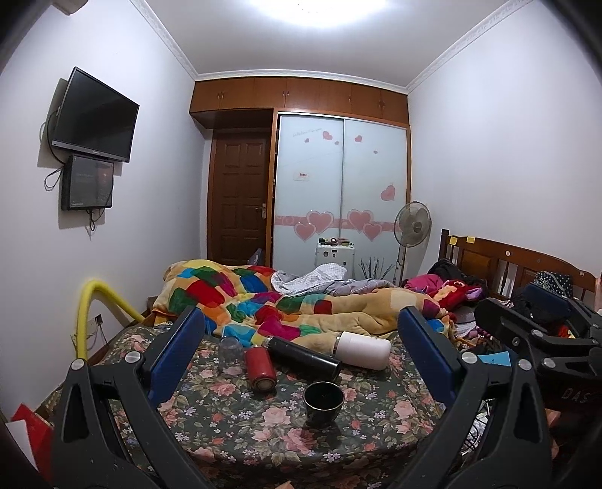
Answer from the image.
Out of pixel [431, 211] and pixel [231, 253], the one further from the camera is pixel [231, 253].
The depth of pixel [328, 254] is 2.10 metres.
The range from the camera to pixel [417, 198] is 2.23 metres.
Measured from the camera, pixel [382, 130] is 2.27 metres away.
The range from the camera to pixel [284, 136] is 2.26 metres.
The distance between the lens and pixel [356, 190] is 2.36 metres.
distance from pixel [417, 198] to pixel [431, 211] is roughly 0.35 metres
